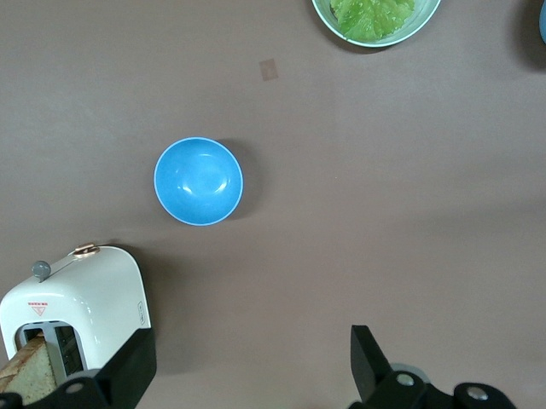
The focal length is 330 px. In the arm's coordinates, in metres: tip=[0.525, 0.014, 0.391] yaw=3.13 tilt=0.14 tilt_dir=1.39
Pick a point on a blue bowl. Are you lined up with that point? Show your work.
Blue bowl: pixel (198, 176)
Going straight down, the gripper lands at: (275, 191)
Offset right in the picture ≈ -0.127 m
Offset up in the picture ≈ 0.028 m
Picture right, in the arm's axes = (cos(yaw), sin(yaw)) = (cos(3.13), sin(3.13)) = (-1.000, 0.012)
Picture up, in the arm's axes = (-sin(yaw), cos(yaw)) = (-0.012, -1.000)
Move = offset right * picture right + offset up * picture up = -0.127 * (-1.000, 0.012) + 0.028 * (-0.012, -1.000) = (0.127, -0.030) m
New position = tip + move = (0.525, 0.014) + (0.127, -0.030) = (0.652, -0.016) m
Distance to move = sqrt(0.127^2 + (-0.030)^2) = 0.130 m
Lined up (within 0.02 m)? 0.130 >= 0.02, so no
